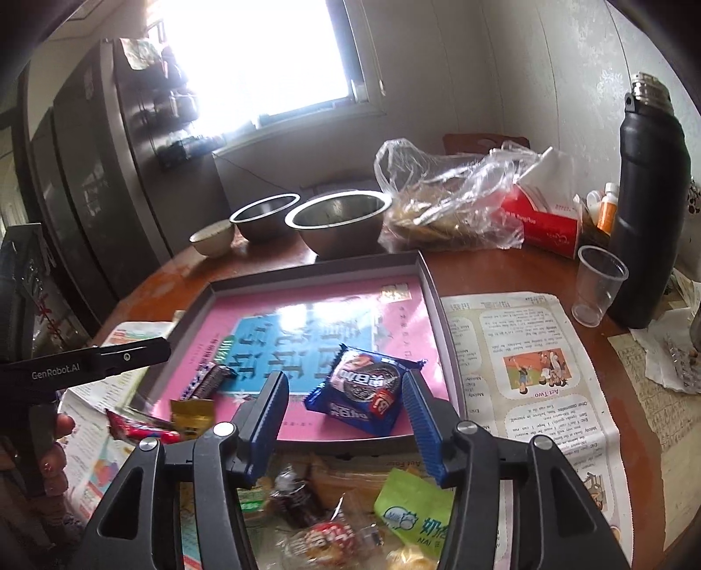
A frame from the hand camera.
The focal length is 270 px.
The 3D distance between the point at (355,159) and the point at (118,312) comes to one hundred nineteen centimetres.
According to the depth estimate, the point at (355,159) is one hundred nineteen centimetres from the camera.
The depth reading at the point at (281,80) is ninety-nine centimetres.
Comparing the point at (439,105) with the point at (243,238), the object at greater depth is the point at (439,105).
